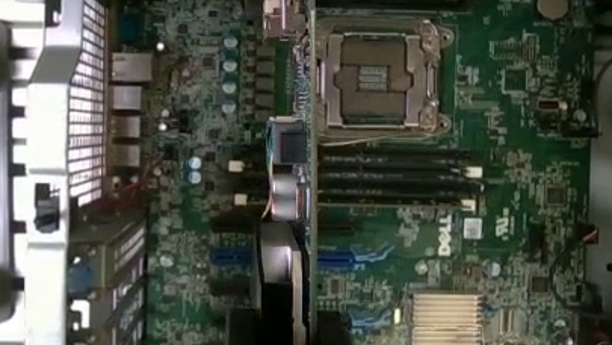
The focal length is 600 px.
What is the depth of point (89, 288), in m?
0.275
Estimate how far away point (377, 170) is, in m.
0.379
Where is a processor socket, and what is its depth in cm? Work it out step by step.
Position in the image: (381, 74)
Edge pixels: (383, 132), (387, 31)
Span in the image = √((387 - 383)² + (132 - 31)²) = 101 px
True span ≈ 6.4 cm
Depth = focal length × true span / span in the image = 600 × 6.4 / 101 = 38.0 cm
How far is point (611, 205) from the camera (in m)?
0.389
